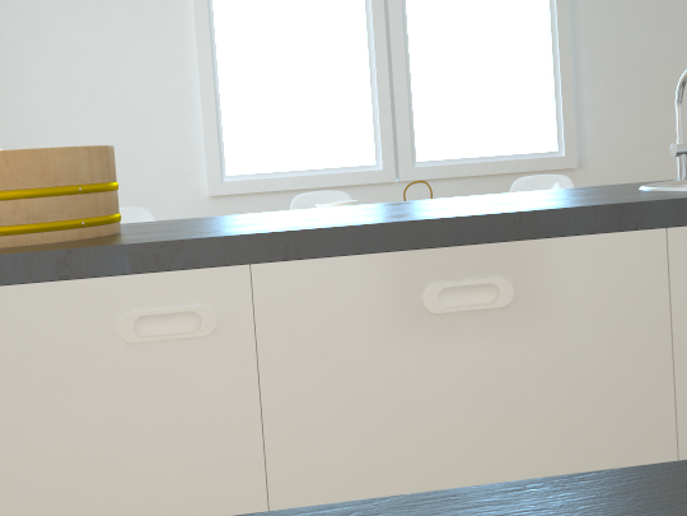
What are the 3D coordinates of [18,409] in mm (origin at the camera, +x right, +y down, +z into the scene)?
(-424, 197, 1462)

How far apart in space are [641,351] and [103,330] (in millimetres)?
759

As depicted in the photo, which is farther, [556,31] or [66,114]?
[556,31]

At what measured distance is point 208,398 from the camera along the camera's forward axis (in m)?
1.51

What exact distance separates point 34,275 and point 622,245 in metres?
0.81

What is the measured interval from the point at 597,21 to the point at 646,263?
4418mm

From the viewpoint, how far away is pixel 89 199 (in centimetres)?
166

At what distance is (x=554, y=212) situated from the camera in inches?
62.4

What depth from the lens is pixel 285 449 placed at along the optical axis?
154 centimetres

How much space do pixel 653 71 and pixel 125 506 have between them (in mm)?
4924

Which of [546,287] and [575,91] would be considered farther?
[575,91]

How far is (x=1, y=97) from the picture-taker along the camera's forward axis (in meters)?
5.23

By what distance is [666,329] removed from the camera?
1.63 metres

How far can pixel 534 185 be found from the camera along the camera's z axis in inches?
196

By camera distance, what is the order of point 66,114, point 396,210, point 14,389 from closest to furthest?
1. point 14,389
2. point 396,210
3. point 66,114

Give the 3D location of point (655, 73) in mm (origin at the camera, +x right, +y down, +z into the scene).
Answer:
(1616, -956, 5863)

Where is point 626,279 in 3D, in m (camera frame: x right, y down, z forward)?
(0.40, 0.03, 1.61)

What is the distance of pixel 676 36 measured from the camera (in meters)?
5.87

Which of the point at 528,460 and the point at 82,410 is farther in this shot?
the point at 528,460

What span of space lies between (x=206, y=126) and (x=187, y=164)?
0.21m

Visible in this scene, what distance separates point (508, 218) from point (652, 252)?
0.72 feet

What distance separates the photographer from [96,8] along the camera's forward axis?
5286mm

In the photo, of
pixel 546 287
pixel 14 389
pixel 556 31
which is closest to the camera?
pixel 14 389
